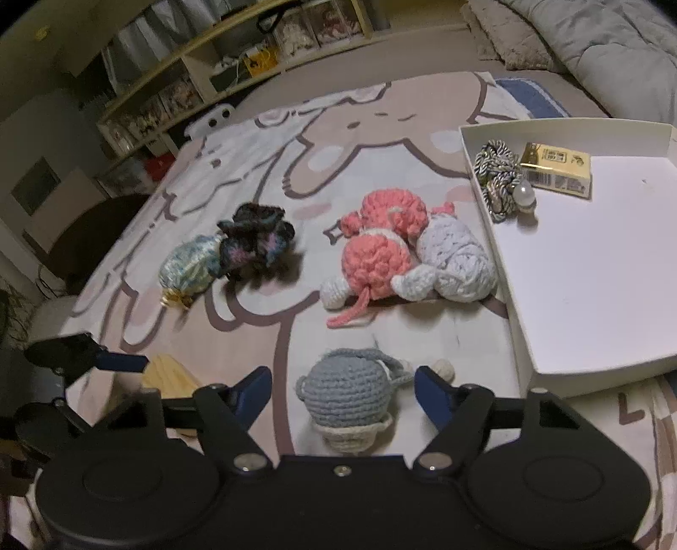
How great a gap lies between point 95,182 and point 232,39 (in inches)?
45.36

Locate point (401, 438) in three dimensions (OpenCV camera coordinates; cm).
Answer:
(3.4, 8.7, 17.4)

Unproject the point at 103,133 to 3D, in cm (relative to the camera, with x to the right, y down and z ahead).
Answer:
(-128.1, -85.2, 112.5)

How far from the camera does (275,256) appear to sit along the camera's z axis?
0.875 ft

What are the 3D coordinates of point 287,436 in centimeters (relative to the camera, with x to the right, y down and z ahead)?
(-3.9, 9.5, 19.4)

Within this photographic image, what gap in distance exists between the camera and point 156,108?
1165mm

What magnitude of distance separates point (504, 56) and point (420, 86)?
28.4 cm

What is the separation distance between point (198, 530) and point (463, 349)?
19.2cm

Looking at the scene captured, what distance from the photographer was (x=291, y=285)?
0.28 metres

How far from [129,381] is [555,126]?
52.8cm

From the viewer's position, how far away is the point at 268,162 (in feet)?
1.51

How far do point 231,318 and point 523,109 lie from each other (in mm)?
448

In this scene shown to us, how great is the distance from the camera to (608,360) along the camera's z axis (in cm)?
14.8

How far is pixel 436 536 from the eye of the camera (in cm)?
3.7

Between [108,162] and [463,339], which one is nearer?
[463,339]

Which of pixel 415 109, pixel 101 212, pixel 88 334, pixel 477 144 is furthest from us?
pixel 101 212

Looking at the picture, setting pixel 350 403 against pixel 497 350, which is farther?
pixel 497 350

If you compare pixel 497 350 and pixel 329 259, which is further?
pixel 329 259

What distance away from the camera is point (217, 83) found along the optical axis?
1028mm

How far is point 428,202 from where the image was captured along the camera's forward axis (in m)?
0.30

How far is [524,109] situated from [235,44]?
51.92 inches

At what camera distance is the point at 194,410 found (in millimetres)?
82

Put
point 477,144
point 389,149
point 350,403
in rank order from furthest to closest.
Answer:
point 389,149
point 477,144
point 350,403
